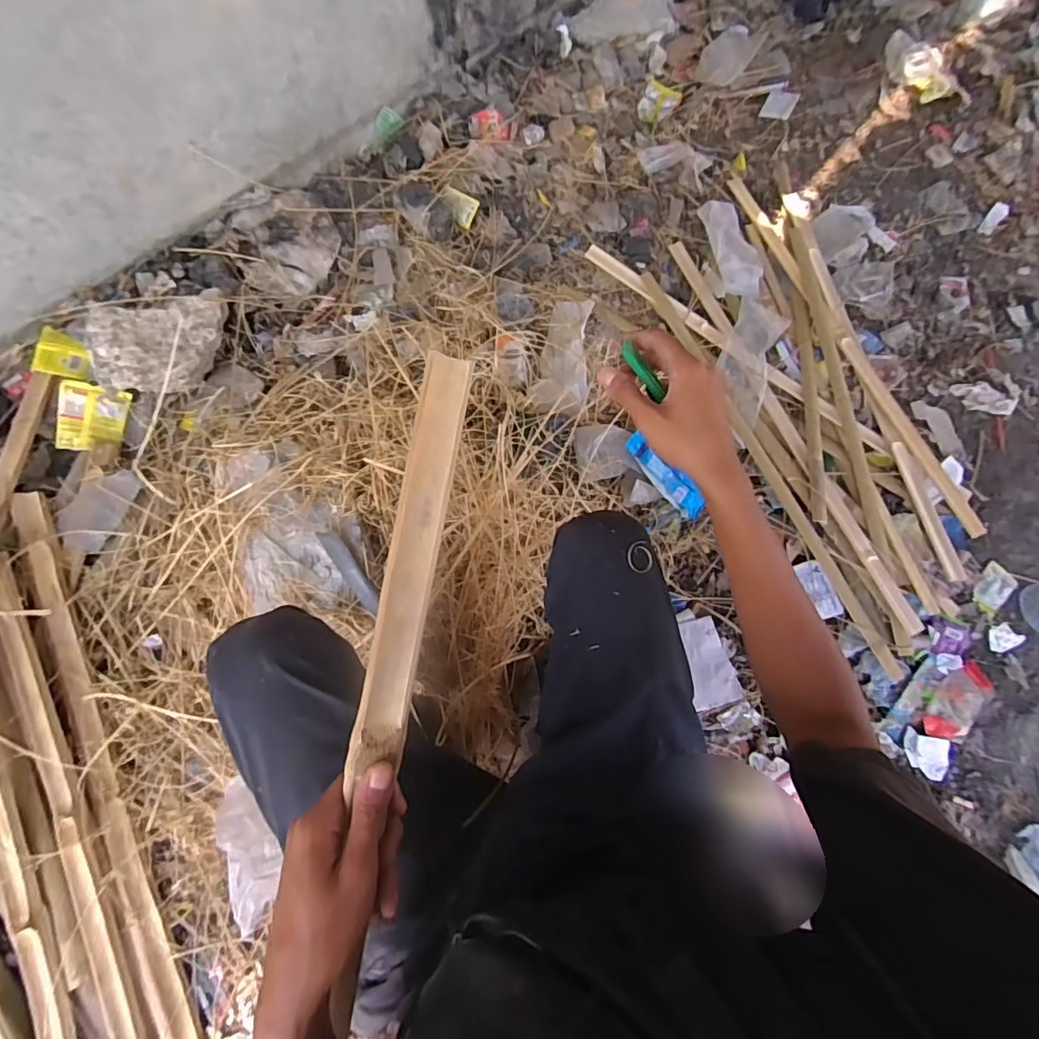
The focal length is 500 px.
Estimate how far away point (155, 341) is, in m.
0.881
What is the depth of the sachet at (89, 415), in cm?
91.5
